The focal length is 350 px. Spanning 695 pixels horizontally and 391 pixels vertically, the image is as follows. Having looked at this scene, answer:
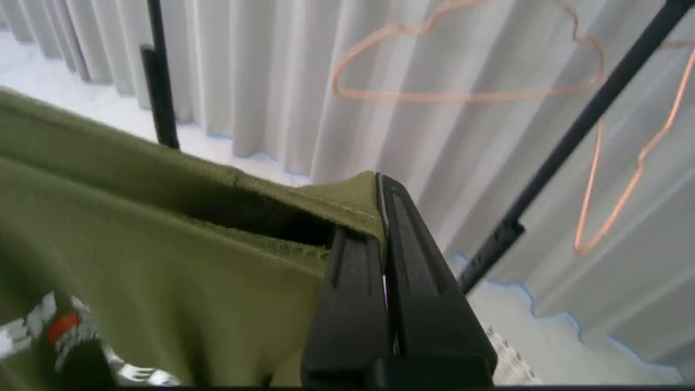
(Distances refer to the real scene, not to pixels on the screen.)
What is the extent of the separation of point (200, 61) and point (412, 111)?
90.4 cm

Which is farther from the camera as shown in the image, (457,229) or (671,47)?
(457,229)

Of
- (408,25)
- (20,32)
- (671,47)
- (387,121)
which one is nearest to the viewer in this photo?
(671,47)

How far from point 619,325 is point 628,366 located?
195mm

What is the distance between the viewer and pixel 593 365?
1.233 meters

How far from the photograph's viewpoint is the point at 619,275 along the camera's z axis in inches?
44.17

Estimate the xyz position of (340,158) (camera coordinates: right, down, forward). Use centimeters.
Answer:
(-1.8, -14.7, 139.9)

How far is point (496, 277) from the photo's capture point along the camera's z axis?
4.432 feet

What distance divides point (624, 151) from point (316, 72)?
97.2 centimetres

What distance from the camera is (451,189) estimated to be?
123.2cm

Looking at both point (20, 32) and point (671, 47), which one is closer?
point (671, 47)

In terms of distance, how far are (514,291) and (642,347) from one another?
0.466 m

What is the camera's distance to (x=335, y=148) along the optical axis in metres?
1.367

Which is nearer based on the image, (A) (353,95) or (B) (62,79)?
(A) (353,95)

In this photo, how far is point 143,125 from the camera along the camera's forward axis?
1.621m

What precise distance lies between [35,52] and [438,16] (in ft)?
6.942

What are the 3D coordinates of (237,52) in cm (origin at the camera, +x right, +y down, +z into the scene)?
(-39.9, -52.8, 129.6)

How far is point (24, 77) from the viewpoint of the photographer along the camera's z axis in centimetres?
167.7

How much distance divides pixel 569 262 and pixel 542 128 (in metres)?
0.494

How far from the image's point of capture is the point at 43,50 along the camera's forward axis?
1.807 meters

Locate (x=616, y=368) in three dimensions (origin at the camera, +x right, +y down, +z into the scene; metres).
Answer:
(0.980, 0.629, 1.242)

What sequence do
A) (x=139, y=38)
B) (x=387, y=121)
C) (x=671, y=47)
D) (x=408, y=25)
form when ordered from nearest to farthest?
(x=671, y=47)
(x=408, y=25)
(x=387, y=121)
(x=139, y=38)

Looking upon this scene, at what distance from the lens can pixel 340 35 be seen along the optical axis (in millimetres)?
1094
